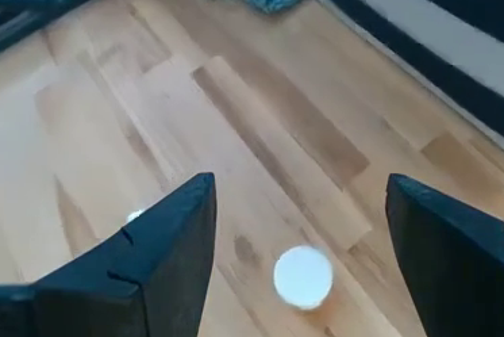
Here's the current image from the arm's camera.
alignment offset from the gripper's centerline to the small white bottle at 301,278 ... 0.02 m right / 0.18 m down
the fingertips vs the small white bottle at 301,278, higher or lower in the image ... higher
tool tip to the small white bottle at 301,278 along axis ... 0.18 m
